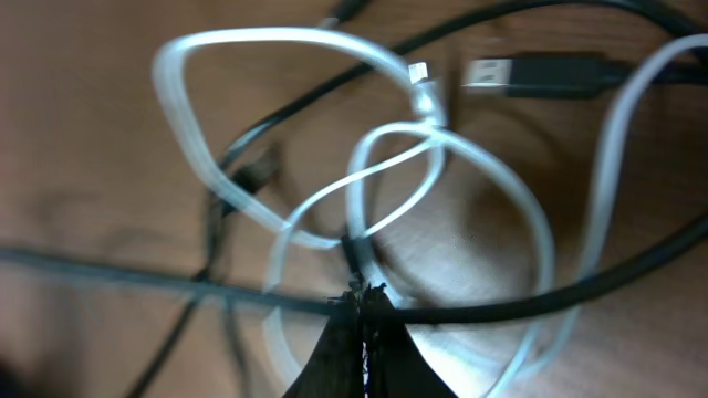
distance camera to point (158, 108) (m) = 0.213
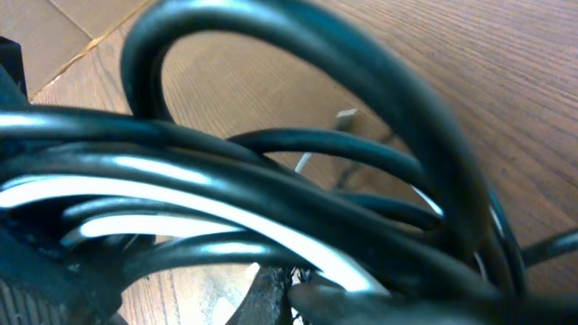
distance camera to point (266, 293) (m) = 0.067
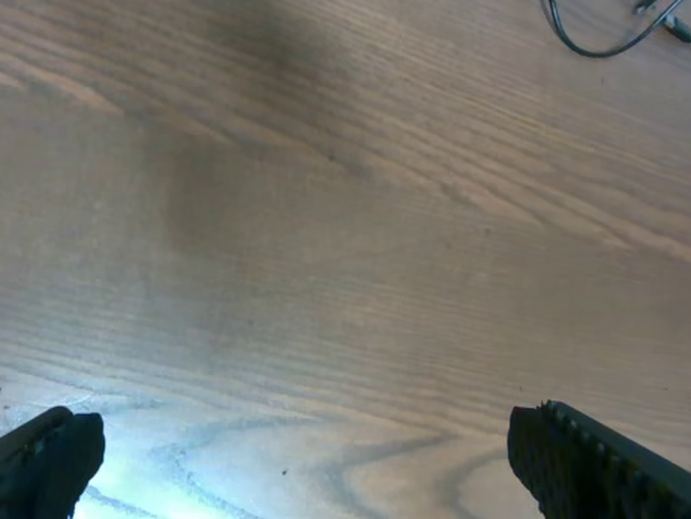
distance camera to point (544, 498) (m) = 0.088
